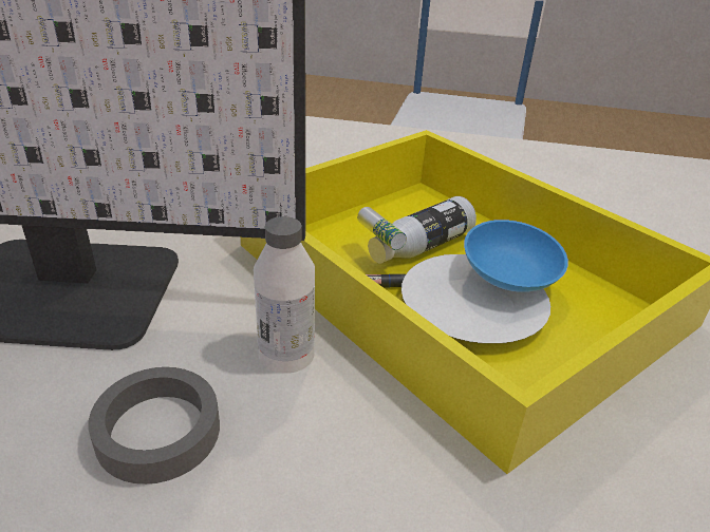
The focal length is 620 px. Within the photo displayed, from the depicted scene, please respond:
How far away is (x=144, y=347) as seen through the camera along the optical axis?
0.58 meters

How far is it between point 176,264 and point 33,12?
0.30 m

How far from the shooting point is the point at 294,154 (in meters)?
0.54

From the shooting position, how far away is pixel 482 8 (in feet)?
7.17

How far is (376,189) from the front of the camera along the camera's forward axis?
2.706 feet

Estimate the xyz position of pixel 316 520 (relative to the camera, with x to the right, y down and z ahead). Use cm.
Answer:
(-2.8, 18.3, 44.1)

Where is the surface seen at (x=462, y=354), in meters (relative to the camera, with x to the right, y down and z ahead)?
(0.083, 0.068, 0.484)

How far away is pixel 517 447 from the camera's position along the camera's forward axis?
0.47 m

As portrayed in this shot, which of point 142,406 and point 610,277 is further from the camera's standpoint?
point 610,277

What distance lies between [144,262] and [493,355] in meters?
0.39

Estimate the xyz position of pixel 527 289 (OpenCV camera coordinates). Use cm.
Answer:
(17.0, 2.4, 62.4)

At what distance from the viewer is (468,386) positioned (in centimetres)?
48.5

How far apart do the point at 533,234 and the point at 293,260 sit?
311mm

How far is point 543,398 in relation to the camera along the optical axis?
17.89 inches

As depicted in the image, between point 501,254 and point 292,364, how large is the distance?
0.901 ft

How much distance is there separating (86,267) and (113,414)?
202 millimetres

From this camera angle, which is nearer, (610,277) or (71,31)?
(71,31)

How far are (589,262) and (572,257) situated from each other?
21 mm

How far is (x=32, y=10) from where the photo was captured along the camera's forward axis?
47.2 centimetres

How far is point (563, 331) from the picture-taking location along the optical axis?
0.62m

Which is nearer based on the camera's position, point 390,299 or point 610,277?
point 390,299
